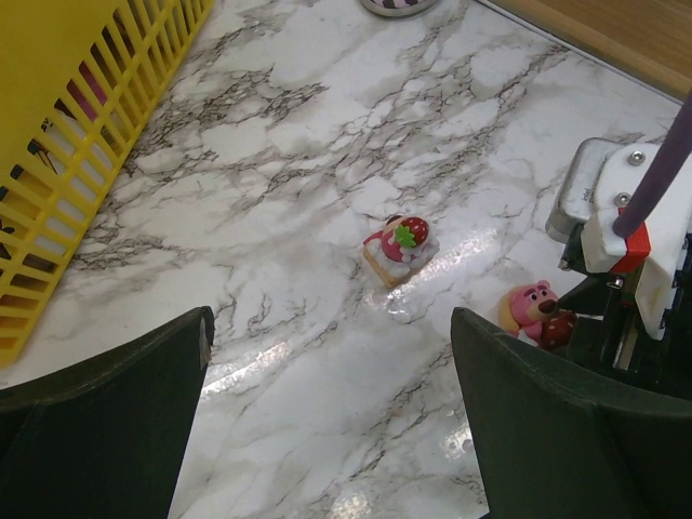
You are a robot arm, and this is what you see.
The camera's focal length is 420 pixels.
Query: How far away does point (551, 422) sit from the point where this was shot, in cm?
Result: ~7.7 cm.
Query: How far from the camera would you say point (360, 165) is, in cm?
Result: ~37.8 cm.
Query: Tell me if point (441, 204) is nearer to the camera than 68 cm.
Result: Yes.
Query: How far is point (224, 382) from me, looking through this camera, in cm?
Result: ~31.8 cm.
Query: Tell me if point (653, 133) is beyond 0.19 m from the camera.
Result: Yes.
